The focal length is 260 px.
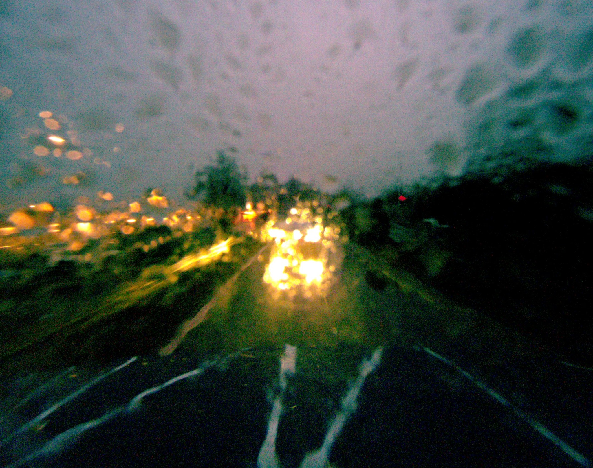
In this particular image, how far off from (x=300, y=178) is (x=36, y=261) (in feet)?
109

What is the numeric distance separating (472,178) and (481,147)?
1.07m

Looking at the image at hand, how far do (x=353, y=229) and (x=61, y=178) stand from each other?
18.8m

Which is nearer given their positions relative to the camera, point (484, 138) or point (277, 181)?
point (484, 138)

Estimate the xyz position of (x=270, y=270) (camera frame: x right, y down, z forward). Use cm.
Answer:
(-81, 107, 799)

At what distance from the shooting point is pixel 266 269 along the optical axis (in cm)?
794

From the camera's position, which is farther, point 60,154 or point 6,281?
point 60,154

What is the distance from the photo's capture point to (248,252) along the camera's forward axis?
1207cm

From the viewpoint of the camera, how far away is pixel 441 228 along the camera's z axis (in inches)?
749

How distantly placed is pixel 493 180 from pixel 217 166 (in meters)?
18.0

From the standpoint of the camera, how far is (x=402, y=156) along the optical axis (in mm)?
29706

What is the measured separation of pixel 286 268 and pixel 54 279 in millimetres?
12669

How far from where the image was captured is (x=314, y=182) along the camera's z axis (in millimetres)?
54119

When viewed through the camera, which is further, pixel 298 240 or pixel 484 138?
pixel 298 240

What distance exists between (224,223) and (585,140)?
18886 mm

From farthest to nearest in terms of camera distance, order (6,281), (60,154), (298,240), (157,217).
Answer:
(157,217), (60,154), (6,281), (298,240)

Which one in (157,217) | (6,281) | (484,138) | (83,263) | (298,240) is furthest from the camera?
(157,217)

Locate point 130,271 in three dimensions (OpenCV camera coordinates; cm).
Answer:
(-1064, 235, 1693)

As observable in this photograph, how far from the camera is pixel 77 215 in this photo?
40337 millimetres

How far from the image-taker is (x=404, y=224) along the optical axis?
25122 millimetres

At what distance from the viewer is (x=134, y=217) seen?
2033 inches

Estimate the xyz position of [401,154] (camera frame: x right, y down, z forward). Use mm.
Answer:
(11979, -9089, 29683)

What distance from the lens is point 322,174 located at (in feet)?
201
